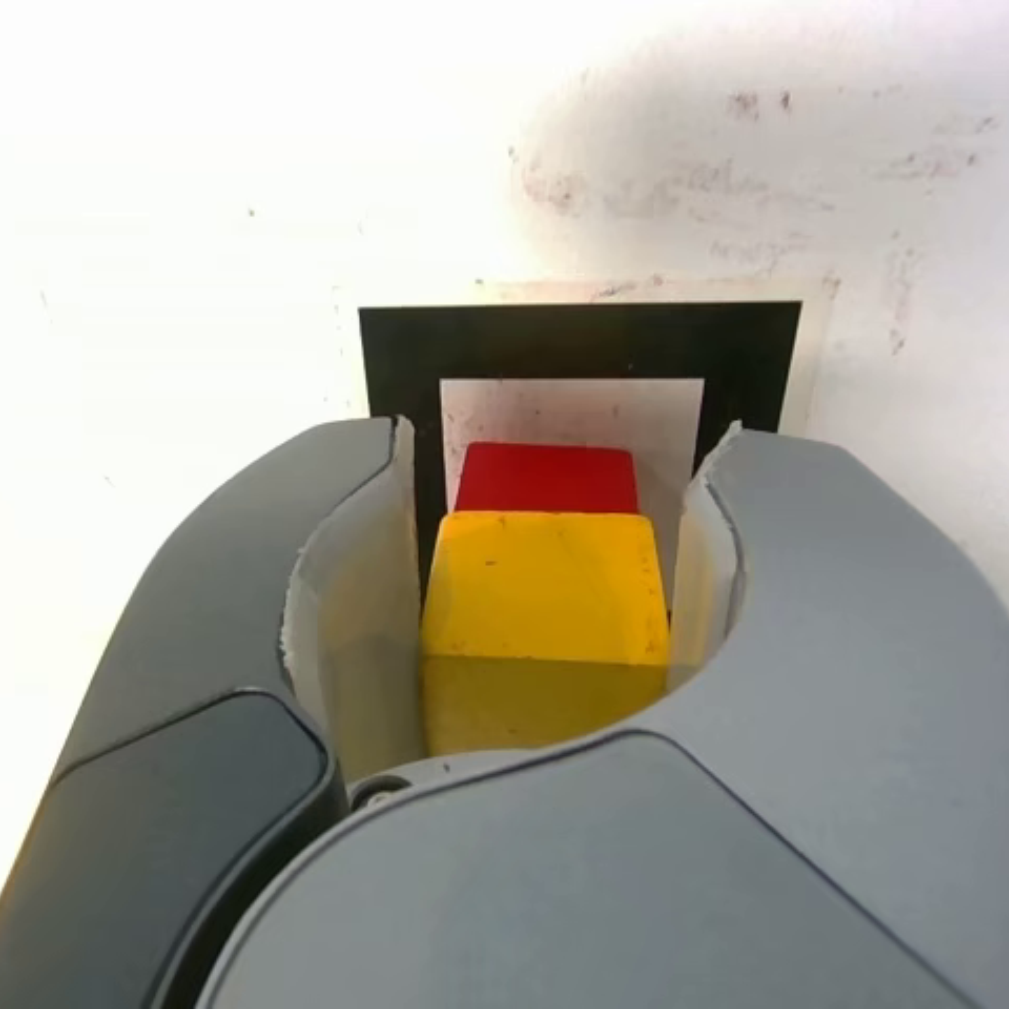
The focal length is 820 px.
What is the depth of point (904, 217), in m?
0.163
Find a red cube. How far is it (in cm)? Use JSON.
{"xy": [545, 476], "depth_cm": 19.3}
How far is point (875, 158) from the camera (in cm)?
15.8
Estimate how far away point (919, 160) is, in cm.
15.7
